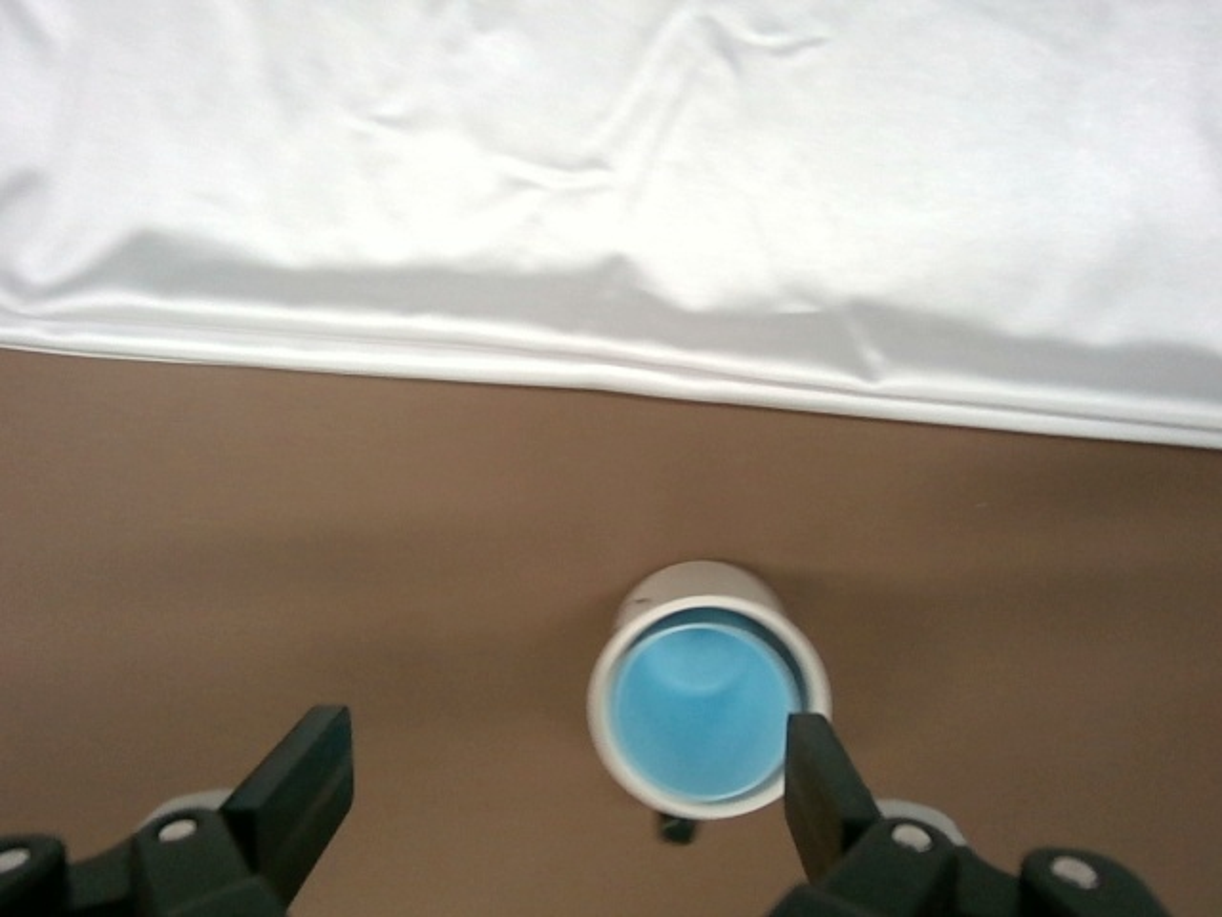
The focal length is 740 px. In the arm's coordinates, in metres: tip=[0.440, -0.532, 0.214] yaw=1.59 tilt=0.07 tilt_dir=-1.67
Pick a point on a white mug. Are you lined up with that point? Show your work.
White mug: pixel (711, 688)
Spot straight below the gripper: (627, 554)
Gap right in the image: about 0.041 m
Gap up in the image: about -0.063 m
Image right, in the arm's axes = (cos(yaw), sin(yaw)) = (cos(1.59), sin(1.59)) = (-0.019, 1.000)
Image up, in the arm's axes = (-sin(yaw), cos(yaw)) = (-1.000, -0.019)
Move = gap right * image right + gap up * image up = 0.041 * (-0.019, 1.000) + (-0.063) * (-1.000, -0.019) = (0.062, 0.042) m
Goal = tip + move = (0.440, -0.532) + (0.062, 0.042) = (0.502, -0.490) m
Length of the move = sqrt(0.062^2 + 0.042^2) = 0.075 m
Lined up (within 0.02 m)? 0.075 >= 0.02, so no
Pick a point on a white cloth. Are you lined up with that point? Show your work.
White cloth: pixel (611, 172)
Spot straight below the gripper: (627, 554)
Gap right in the image: about -0.002 m
Gap up in the image: about 0.189 m
Image right, in the arm's axes = (cos(yaw), sin(yaw)) = (cos(1.59), sin(1.59)) = (-0.019, 1.000)
Image up, in the arm's axes = (-sin(yaw), cos(yaw)) = (-1.000, -0.019)
Move = gap right * image right + gap up * image up = -0.002 * (-0.019, 1.000) + 0.189 * (-1.000, -0.019) = (-0.189, -0.006) m
Goal = tip + move = (0.440, -0.532) + (-0.189, -0.006) = (0.251, -0.538) m
Length of the move = sqrt((-0.189)^2 + (-0.006)^2) = 0.189 m
Lined up (within 0.02 m)? 0.189 >= 0.02, so no
